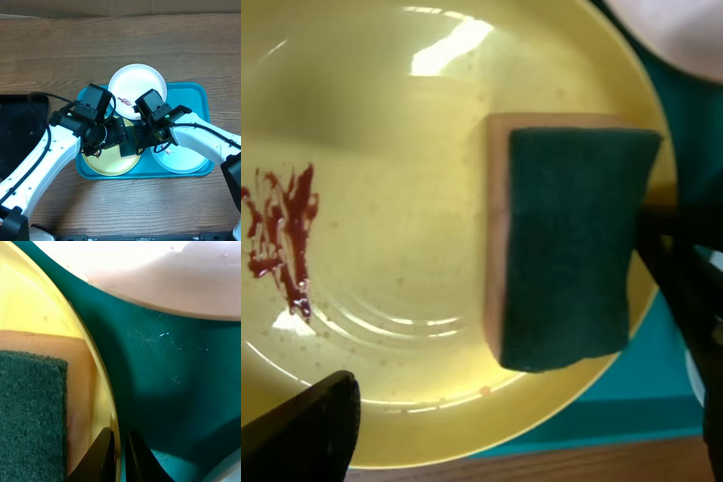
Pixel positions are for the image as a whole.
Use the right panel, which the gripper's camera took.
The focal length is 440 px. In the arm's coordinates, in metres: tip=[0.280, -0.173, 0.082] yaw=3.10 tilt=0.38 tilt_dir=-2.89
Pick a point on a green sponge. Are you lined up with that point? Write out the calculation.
Green sponge: at (564, 241)
Going straight down, the gripper lands at: (453, 256)
Error right in the image ≈ 0.034 m
Error up in the image ≈ 0.012 m
Image right, in the arm's axes = (cos(yaw), sin(yaw)) = (cos(3.10), sin(3.10)) = (-0.999, 0.042)
Image up, in the arm's axes = (-sin(yaw), cos(yaw)) = (-0.042, -0.999)
Move = error right × image right + error up × image up = 0.034 × (-0.999, 0.042) + 0.012 × (-0.042, -0.999) = (-0.034, -0.011) m
Goal = tip + move = (0.280, -0.173) + (-0.034, -0.011) = (0.246, -0.184) m
Length of the move = √((-0.034)² + (-0.011)²) = 0.036 m
Lined up (within 0.02 m)? 0.036 ≥ 0.02, so no
